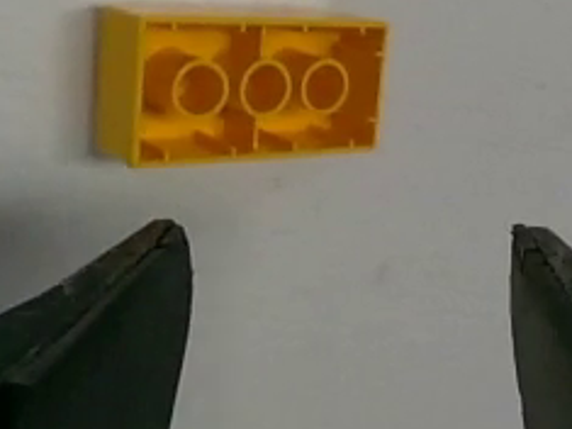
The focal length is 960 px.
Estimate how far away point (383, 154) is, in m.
0.265
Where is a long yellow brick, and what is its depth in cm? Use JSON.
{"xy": [242, 86], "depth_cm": 20.9}
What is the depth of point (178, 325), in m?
0.143
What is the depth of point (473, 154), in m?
0.288
